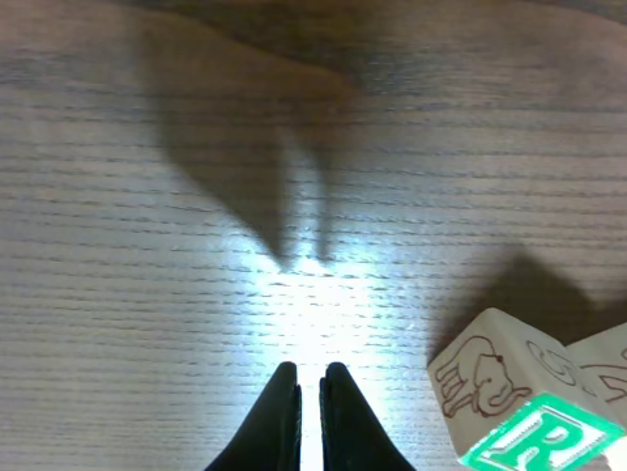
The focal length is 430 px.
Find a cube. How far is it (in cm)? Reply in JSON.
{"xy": [527, 414], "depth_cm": 9.6}
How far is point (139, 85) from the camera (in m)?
0.087
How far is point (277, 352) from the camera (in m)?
0.125
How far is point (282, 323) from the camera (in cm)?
12.0
